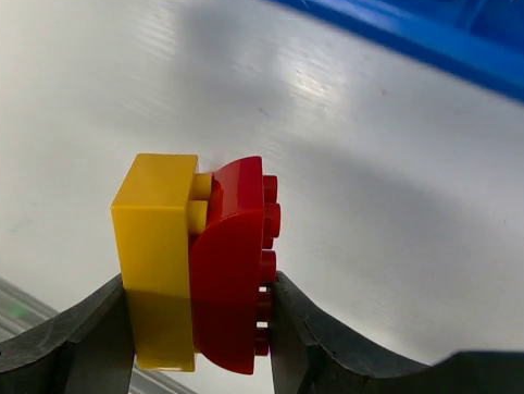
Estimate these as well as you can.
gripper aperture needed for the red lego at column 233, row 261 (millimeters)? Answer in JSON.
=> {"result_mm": 24}
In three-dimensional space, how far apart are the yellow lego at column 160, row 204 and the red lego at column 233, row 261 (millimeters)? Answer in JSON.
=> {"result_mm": 24}
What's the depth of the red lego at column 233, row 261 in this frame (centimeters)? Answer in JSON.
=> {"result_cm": 11.1}
